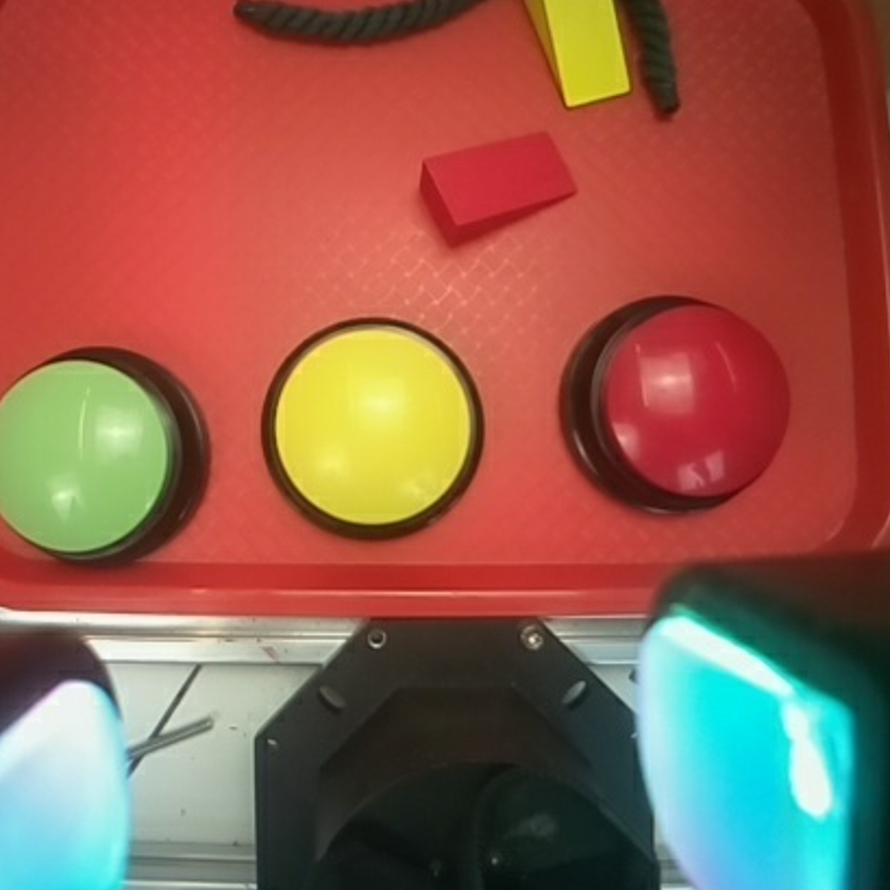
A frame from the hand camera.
**If a robot misplaced the yellow button located at (x=373, y=425) onto the red button located at (x=680, y=405)'s location, which direction in the image fixes it, left or right?**
Left.

**A horizontal line sweeps up the photo from the bottom edge. Which of the red button located at (x=680, y=405) or the red block located at (x=495, y=181) does it touch first?**
The red button.

**Is the red button located at (x=680, y=405) closer to the image's right edge than to its left edge?**
Yes.

